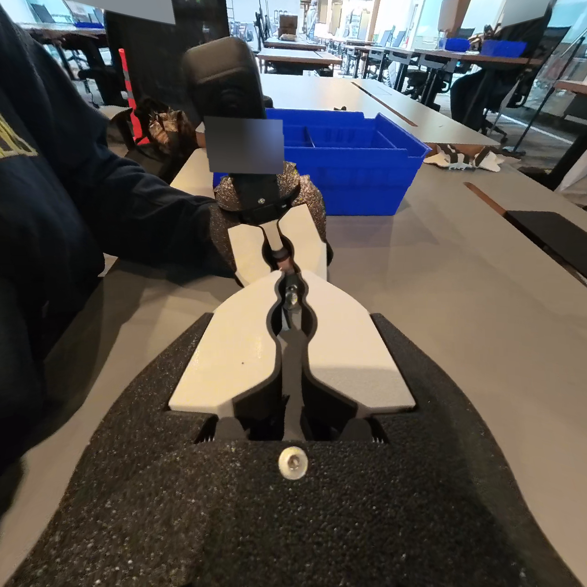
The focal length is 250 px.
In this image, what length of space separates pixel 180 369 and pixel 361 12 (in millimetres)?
7144

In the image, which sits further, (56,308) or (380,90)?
(380,90)

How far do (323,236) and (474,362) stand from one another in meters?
0.186

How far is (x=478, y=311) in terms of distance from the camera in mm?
272

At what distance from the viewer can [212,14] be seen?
3.427 ft

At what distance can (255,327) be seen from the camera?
8.7cm

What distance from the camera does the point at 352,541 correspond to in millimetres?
39

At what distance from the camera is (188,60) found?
140 mm

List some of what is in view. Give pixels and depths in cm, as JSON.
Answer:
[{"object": "blue bin", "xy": [349, 165], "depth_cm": 32.8}]

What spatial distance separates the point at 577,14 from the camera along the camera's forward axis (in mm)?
3272

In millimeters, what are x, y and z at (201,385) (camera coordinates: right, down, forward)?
(-25, 25, 67)

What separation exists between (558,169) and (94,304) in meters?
2.732

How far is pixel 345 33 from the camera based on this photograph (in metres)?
4.802

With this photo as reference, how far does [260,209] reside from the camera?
0.653ft

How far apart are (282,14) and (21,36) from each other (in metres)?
4.883

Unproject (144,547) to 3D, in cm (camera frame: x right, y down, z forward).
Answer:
(-2.3, 4.0, 3.9)

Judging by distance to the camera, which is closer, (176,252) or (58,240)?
(58,240)

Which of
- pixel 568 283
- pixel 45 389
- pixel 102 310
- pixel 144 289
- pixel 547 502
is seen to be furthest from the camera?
pixel 568 283
